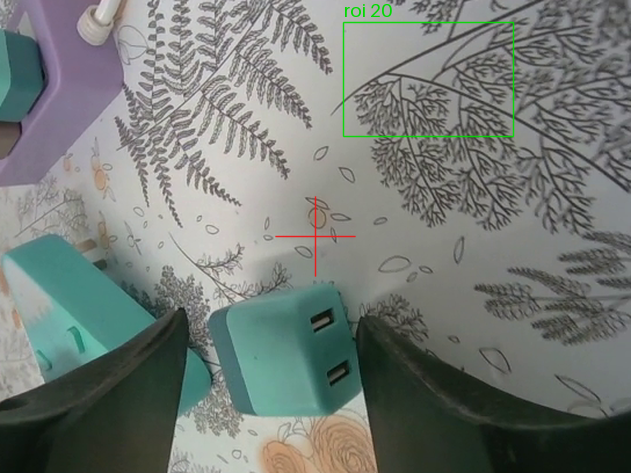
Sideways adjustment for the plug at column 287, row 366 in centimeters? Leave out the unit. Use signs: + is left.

-0.5

